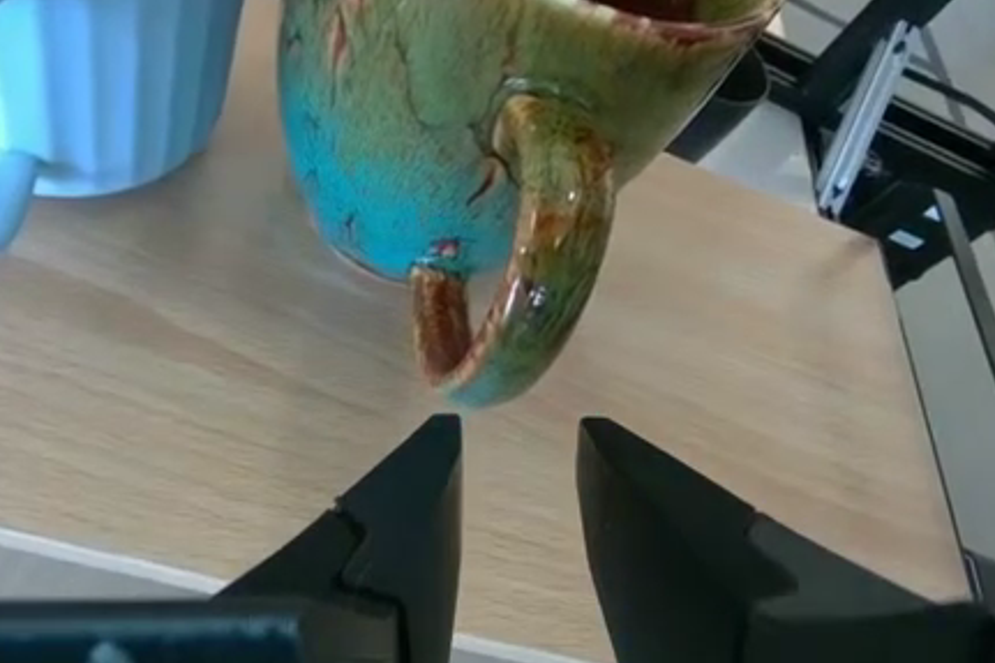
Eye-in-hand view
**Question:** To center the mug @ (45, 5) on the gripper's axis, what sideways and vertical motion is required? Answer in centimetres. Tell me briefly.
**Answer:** Move 8.5 centimetres to the left and 6.3 centimetres up.

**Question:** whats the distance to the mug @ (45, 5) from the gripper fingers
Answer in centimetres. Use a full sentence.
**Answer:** The gap between the jaw tips and the mug @ (45, 5) is about 11.6 centimetres.

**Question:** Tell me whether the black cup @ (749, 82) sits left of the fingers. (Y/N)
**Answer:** N

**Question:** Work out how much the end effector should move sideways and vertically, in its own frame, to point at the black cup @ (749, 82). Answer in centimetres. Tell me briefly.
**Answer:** Shift 14.5 centimetres to the right and 3.8 centimetres up.

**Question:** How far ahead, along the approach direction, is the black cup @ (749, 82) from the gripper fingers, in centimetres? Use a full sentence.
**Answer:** The approach-axis offset between the TCP and the black cup @ (749, 82) is 31.7 centimetres.

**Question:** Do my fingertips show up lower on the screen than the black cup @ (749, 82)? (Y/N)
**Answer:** Y.

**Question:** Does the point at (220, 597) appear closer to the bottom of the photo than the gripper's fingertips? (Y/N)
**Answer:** Y.

